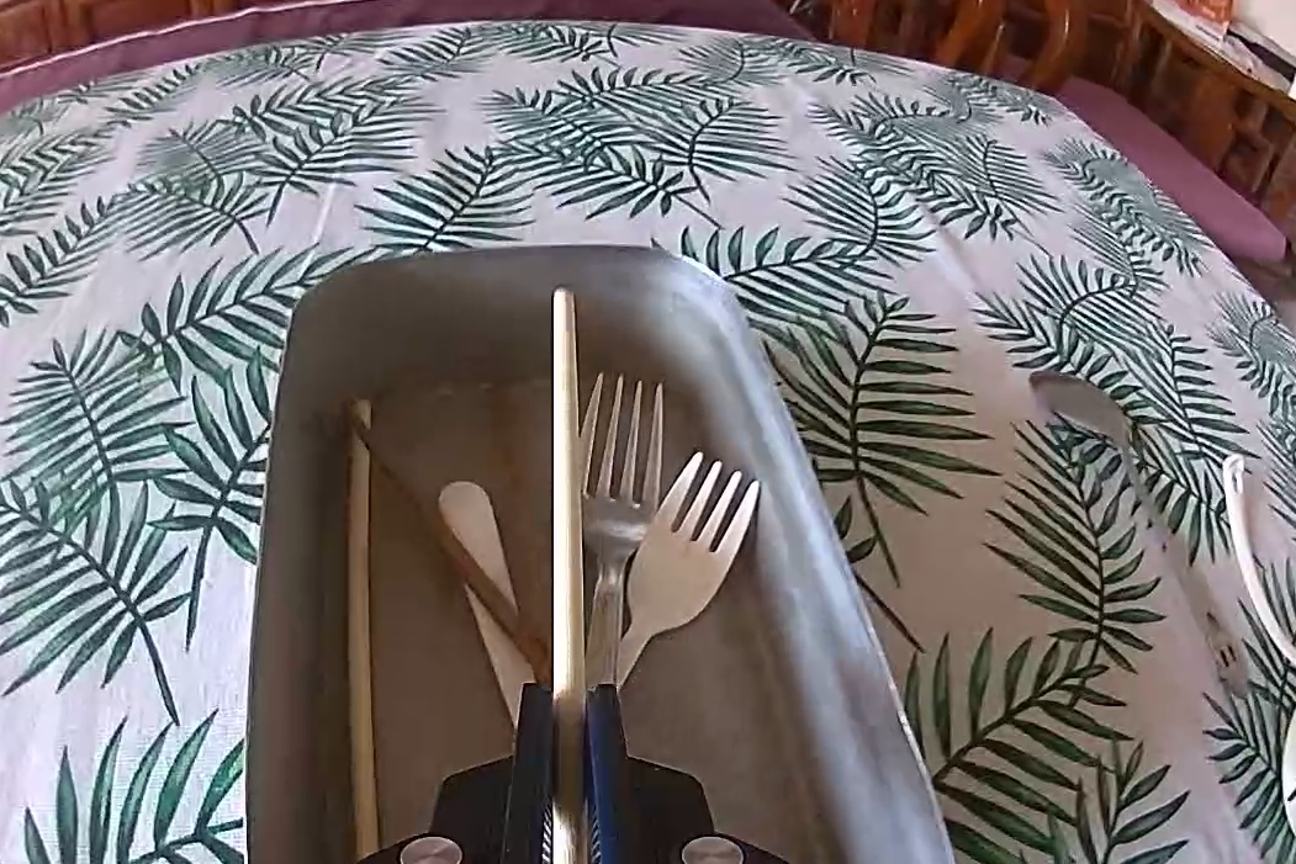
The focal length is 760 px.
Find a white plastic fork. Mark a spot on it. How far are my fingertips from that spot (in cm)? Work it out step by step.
Where the fingertips would meet: pixel (568, 717), depth ≈ 13.1 cm
White plastic fork: pixel (697, 529), depth ≈ 20.2 cm
Forward = object depth - fingertip depth = 20.2 - 13.1 = 7.1 cm
Right of the fingertips ≈ 3.4 cm
Down from the fingertips ≈ -3.2 cm
Total distance = √(forward² + right² + down²) = √(7.1² + 3.4² + (-3.2)²) = 8.5 cm
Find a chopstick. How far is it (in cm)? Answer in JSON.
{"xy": [464, 562], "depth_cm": 19.9}
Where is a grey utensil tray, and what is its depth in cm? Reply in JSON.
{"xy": [772, 695], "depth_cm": 18.8}
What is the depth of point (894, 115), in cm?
43.8
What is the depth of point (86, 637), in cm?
18.4
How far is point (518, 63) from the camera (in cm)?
43.2
